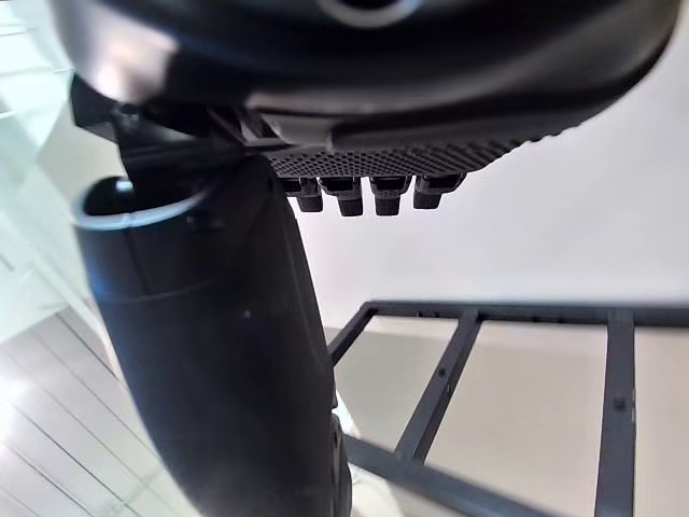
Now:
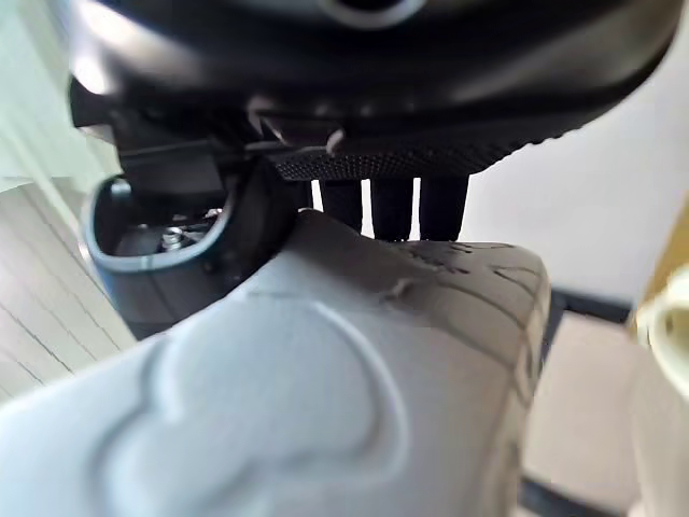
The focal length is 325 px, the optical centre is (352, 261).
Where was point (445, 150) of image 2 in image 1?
on the gripper
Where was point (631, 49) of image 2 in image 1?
on the gripper
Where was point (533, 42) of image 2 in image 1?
on the gripper
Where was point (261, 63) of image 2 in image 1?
on the gripper
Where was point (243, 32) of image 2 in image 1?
on the gripper
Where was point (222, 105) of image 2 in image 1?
on the gripper
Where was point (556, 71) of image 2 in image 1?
on the gripper
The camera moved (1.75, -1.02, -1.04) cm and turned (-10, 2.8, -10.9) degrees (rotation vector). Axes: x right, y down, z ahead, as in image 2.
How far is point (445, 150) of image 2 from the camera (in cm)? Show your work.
Same point in image 1: it moves with the camera, so can't triangulate
Depth ≈ 6.1 cm
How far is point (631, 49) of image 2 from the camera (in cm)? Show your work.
Same point in image 1: it moves with the camera, so can't triangulate
Depth ≈ 4.2 cm
